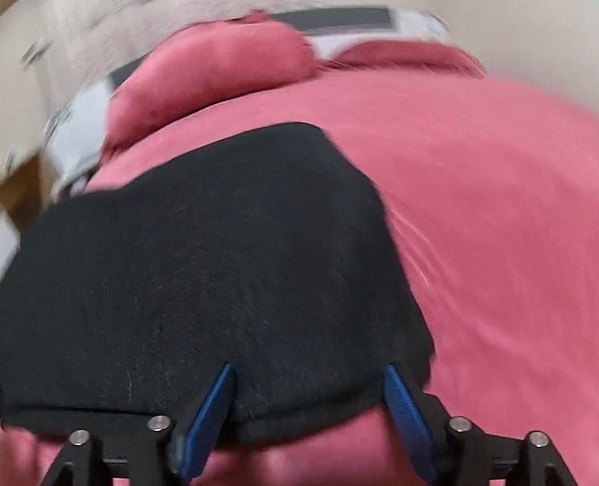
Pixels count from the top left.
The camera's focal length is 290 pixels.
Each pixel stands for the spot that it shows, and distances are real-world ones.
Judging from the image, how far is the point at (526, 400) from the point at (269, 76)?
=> 1.073 m
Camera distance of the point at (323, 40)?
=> 1.500 m
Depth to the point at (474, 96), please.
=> 0.584 m
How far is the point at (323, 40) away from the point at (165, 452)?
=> 1.979 m
